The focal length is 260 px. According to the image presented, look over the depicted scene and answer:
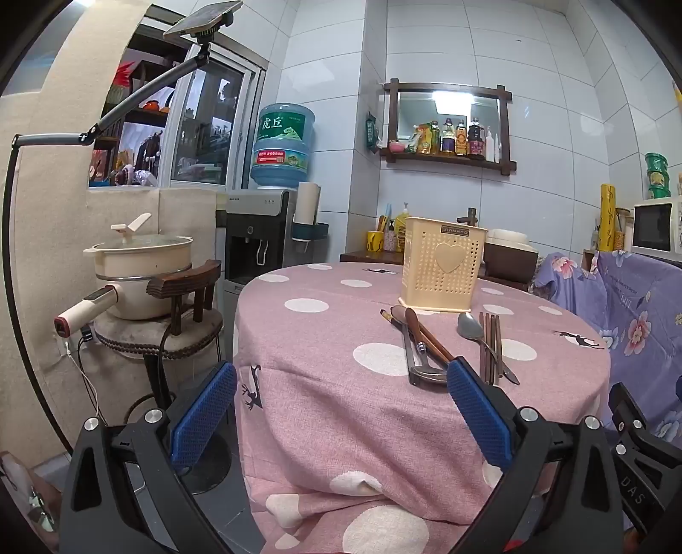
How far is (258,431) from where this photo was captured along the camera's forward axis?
24.5 centimetres

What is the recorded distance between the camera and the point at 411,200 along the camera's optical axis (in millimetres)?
1384

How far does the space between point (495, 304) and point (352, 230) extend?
2.675ft

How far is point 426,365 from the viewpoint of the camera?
0.25 m

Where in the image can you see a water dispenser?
(260, 230)

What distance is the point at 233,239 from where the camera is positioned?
3.537 ft

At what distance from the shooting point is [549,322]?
1.325 feet

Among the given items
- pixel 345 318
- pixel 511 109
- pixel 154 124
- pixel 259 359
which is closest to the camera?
pixel 259 359

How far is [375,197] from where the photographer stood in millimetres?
1418

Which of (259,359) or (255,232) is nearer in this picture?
(259,359)

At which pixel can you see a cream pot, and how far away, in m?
(137, 264), 0.425 m

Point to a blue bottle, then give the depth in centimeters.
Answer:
[282,145], 95.8 centimeters

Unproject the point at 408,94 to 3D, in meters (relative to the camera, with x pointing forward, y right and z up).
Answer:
(1.246, 0.411, 1.168)

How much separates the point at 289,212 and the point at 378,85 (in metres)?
0.99

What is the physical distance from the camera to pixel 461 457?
154mm

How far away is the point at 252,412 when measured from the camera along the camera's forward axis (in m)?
0.25

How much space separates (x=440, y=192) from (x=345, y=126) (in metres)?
0.62

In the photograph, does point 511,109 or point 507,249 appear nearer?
point 507,249

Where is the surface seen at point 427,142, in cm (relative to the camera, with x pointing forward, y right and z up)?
(120.0, 46.0, 77.1)

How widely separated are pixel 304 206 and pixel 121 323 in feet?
2.48
